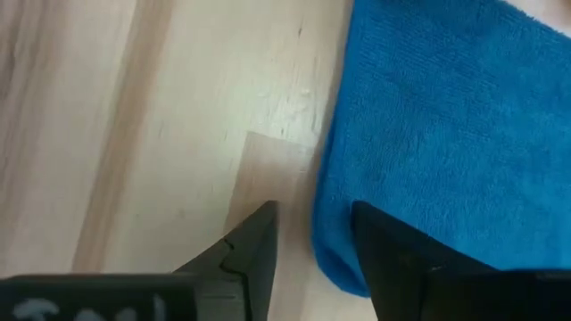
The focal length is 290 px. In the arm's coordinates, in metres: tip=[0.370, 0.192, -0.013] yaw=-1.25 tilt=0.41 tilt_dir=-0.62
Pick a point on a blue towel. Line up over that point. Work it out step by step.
Blue towel: at (449, 147)
Going straight down, the gripper lands at: (312, 209)
Error right in the image ~ 0.062 m
Error up in the image ~ 0.023 m
Image right, in the arm's axes = (cos(yaw), sin(yaw)) = (cos(-1.25), sin(-1.25)) = (0.315, -0.949)
Image up, in the arm's axes = (-sin(yaw), cos(yaw)) = (0.949, 0.315)
Move = error right * image right + error up * image up = 0.062 * (0.315, -0.949) + 0.023 * (0.949, 0.315) = (0.041, -0.052) m
Goal = tip + move = (0.370, 0.192) + (0.041, -0.052) = (0.411, 0.140) m
Length of the move = sqrt(0.041**2 + (-0.052)**2) = 0.066 m
Lined up to begin with (within 0.02 m)? 0.066 >= 0.02, so no
